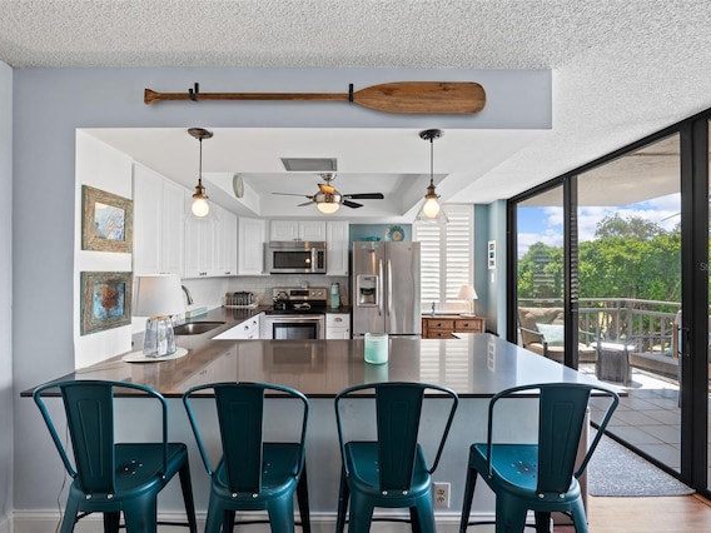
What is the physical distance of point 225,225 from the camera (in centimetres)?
424

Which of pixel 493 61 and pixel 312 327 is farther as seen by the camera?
pixel 312 327

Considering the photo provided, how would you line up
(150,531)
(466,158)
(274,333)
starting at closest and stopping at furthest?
1. (150,531)
2. (466,158)
3. (274,333)

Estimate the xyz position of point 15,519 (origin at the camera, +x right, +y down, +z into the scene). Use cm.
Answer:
(-170, 127, 182)

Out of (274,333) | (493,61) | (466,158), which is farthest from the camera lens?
(274,333)

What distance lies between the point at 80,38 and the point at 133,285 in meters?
1.23

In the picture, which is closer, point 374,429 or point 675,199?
point 374,429

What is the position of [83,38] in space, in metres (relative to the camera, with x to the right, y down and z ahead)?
(-1.21, -1.01, 1.62)

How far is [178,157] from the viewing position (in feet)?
7.42

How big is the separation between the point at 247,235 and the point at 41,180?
9.53ft

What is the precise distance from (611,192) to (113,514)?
4.02 meters

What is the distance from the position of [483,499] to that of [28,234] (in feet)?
8.78

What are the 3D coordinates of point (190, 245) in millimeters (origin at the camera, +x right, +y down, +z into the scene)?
(-1464, -184, 3272)

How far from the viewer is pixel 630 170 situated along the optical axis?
3116mm

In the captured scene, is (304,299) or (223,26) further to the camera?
(304,299)

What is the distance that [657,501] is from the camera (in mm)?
2298

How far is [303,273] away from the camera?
4.94 metres

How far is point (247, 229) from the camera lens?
4.76 metres

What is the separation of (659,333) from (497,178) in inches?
73.0

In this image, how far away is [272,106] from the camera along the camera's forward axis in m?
1.86

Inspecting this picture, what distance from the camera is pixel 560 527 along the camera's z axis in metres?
2.00

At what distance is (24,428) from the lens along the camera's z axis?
1.82m

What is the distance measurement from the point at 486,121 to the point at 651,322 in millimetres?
2133
